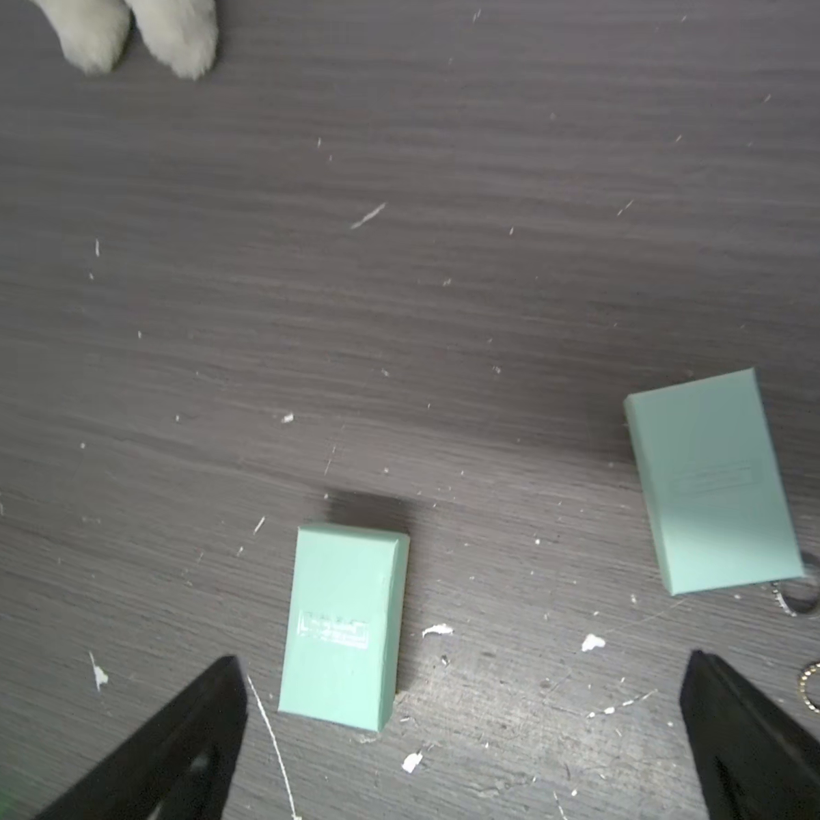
Q1. How far to go forward till I'm level with the mint green box at <701, 439>, in inches? A rough figure will do. Answer in a sentence.
A1. Along the gripper's pointing direction, the mint green box at <701, 439> lies ahead of the fingertips by 4 inches.

Q2. Is the mint green box at <701, 439> left or right of the gripper, and by how much, in inches? A rough figure will do. Answer in a sentence.
A2. For the fingers to line up with the mint green box at <701, 439>, the hand should shift 4 inches to the right.

